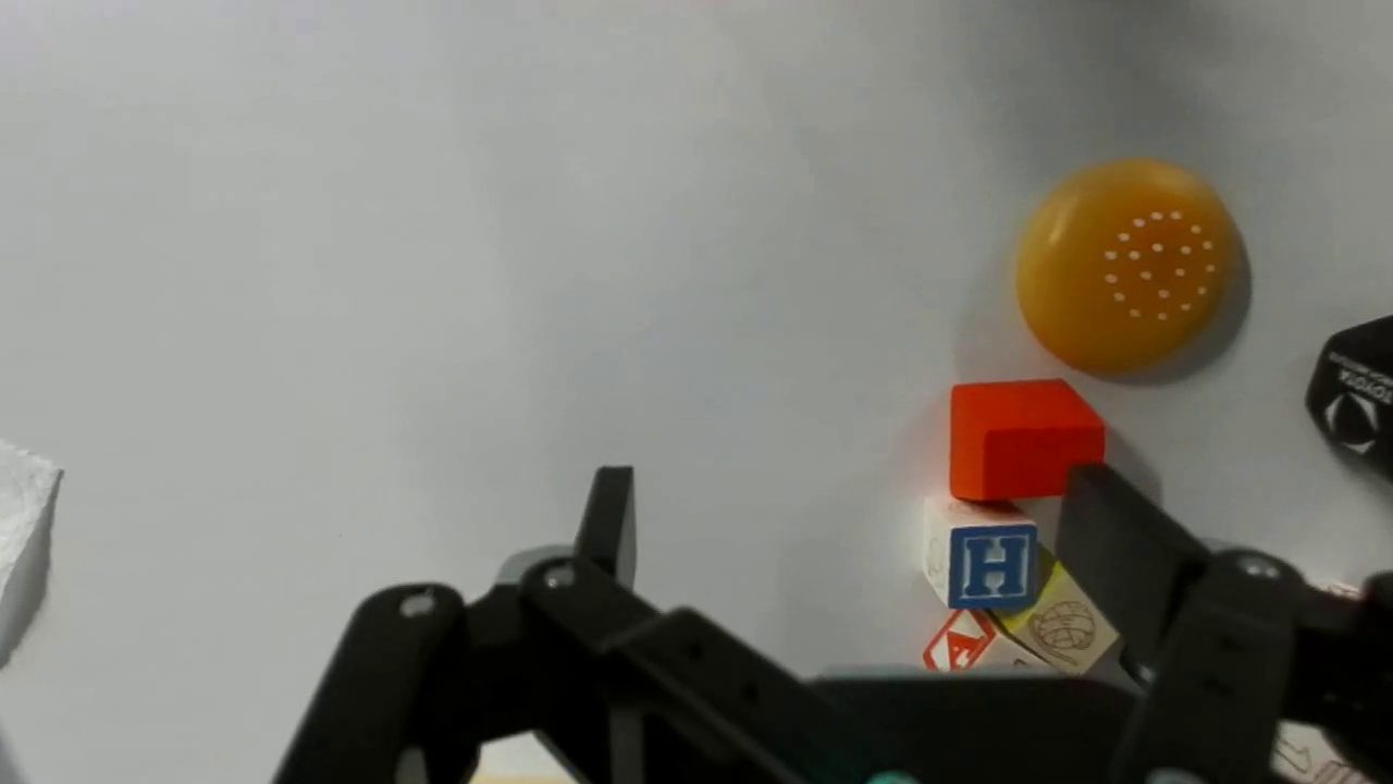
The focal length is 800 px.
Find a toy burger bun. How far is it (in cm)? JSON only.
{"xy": [1130, 266], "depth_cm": 24.9}
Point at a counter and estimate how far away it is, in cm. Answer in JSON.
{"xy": [328, 271], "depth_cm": 26.6}
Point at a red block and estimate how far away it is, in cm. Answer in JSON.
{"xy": [1024, 441], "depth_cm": 24.6}
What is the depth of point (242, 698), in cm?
30.0
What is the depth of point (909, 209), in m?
0.262
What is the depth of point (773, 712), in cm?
8.1
